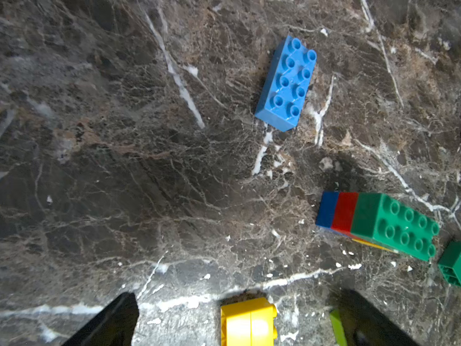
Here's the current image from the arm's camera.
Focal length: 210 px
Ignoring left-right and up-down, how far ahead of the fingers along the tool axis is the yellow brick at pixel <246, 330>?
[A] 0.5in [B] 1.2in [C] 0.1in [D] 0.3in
[B] 1.2in
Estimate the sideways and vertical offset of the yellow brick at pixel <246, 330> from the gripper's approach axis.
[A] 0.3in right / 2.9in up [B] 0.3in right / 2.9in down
[B] 0.3in right / 2.9in down
